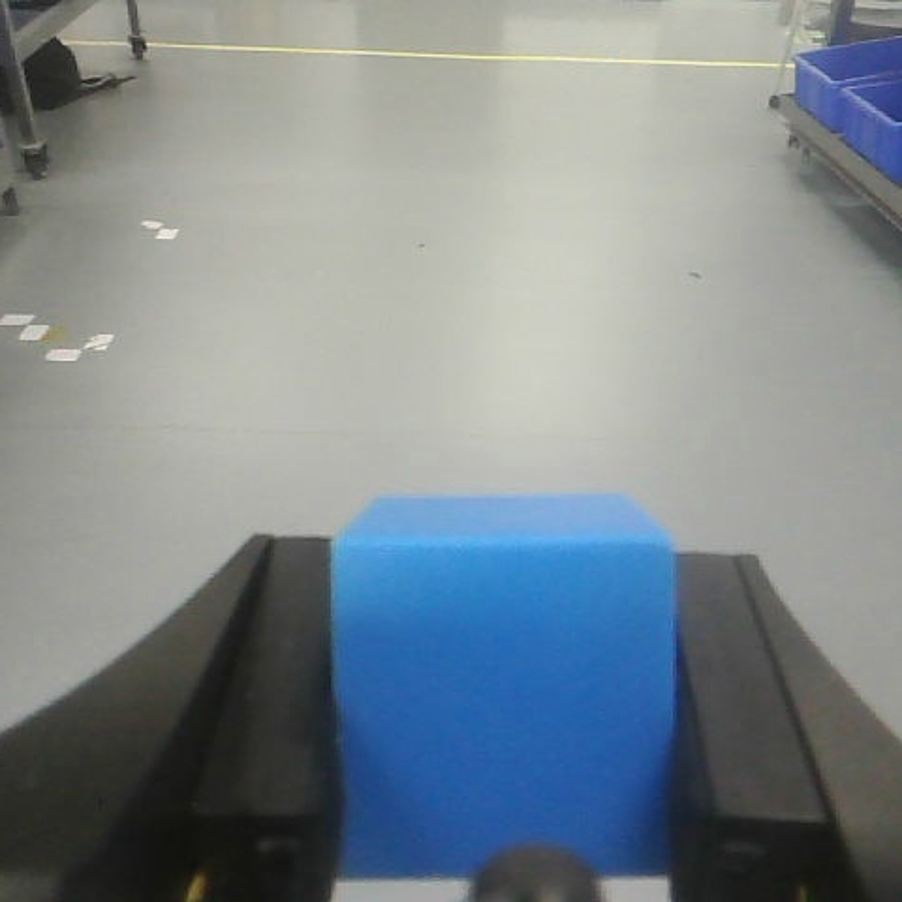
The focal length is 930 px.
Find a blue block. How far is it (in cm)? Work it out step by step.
Pixel: (506, 624)
Edges: (502, 496), (507, 844)
Size in pixels = √((507 − 502)² + (844 − 496)²) = 348 px
True size ≈ 3.8 cm
Distance = focal length × true size / size in pixels = 930 × 3.8 / 348 = 10.2 cm
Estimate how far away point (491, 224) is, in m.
2.552
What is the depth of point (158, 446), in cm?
170.1
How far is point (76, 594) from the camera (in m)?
1.402
